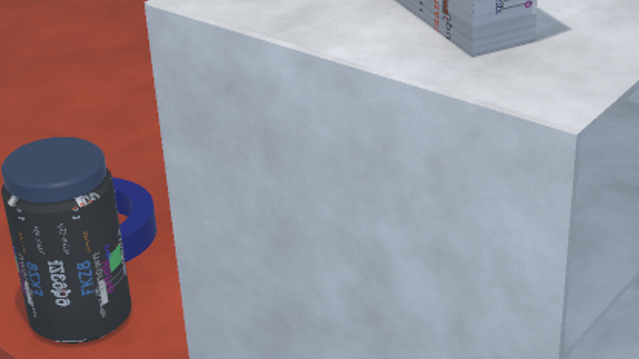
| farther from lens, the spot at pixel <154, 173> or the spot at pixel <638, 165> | The spot at pixel <154, 173>. |
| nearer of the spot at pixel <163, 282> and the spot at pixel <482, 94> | The spot at pixel <482, 94>. |
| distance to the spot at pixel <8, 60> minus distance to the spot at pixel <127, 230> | 33.6 cm. |
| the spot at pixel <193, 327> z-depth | 88.7 cm. |
